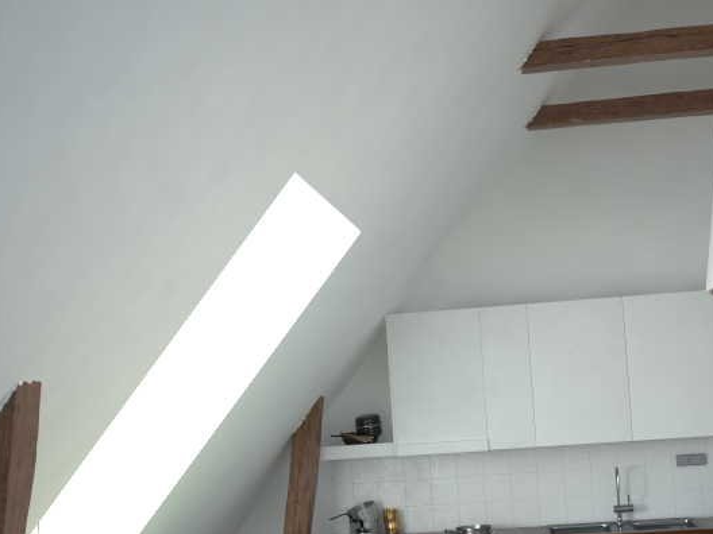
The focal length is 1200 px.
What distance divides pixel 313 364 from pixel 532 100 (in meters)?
2.13

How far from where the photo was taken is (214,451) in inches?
234

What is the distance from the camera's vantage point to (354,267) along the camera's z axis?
605 centimetres

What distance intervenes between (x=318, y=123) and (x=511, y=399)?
372 cm

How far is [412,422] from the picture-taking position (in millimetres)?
7548

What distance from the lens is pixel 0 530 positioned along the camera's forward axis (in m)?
3.31

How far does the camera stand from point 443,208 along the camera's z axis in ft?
23.2

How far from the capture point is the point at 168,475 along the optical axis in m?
5.71

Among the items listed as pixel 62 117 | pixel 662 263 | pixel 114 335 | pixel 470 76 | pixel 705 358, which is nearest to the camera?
pixel 62 117

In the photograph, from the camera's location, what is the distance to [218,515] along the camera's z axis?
281 inches

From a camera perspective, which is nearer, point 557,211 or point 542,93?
point 542,93

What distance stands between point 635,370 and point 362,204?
9.06 ft

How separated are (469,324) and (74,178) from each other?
4896 mm

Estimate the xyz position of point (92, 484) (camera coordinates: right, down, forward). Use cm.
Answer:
(-127, 105, 577)

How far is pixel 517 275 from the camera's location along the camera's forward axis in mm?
8013

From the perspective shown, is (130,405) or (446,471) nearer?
(130,405)

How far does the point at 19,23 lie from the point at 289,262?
344 centimetres

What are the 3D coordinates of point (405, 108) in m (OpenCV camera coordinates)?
(0.21, -0.65, 5.00)

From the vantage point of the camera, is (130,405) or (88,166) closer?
(88,166)

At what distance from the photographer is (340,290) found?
612cm

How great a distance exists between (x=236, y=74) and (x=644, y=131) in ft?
17.0

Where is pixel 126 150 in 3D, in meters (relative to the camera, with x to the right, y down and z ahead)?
(-0.57, -0.29, 3.04)

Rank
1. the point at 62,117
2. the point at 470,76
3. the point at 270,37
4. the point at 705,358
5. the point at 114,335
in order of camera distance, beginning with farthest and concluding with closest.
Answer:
the point at 705,358
the point at 470,76
the point at 114,335
the point at 270,37
the point at 62,117
